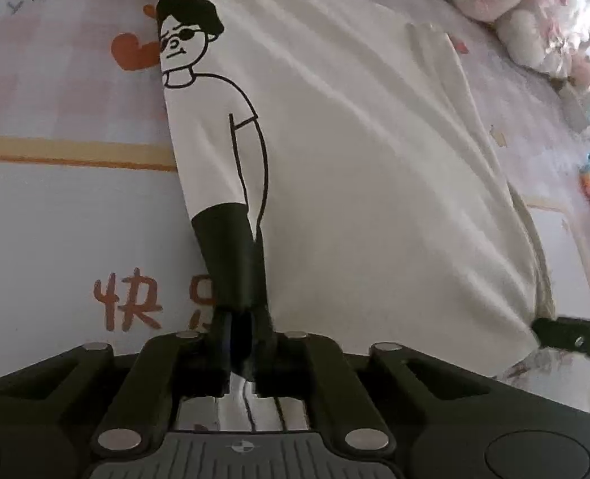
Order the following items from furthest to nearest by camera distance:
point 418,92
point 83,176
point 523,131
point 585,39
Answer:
point 585,39, point 523,131, point 418,92, point 83,176

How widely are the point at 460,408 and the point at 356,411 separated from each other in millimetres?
20

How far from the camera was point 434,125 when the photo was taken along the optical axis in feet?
0.88

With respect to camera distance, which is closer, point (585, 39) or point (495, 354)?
point (495, 354)

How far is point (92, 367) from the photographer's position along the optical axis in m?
0.08

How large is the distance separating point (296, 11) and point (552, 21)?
416mm

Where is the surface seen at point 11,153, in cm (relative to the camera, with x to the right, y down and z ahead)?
(-13.7, -4.1, 16.8)

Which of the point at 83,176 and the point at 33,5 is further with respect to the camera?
the point at 33,5

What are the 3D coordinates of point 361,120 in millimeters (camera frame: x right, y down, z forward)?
(38, -65, 227)

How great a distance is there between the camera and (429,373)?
85 millimetres

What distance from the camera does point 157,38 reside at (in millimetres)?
237

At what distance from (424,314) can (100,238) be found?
15.8 centimetres

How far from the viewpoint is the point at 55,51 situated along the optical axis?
0.20 m

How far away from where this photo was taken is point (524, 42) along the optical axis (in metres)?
0.45

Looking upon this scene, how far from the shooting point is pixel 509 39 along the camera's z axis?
47.4 centimetres

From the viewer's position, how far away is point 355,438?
6.3 centimetres

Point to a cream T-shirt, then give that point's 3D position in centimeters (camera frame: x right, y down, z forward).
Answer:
[356,163], at (3.2, -3.9, 21.5)

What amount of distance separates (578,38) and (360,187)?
53.1 cm
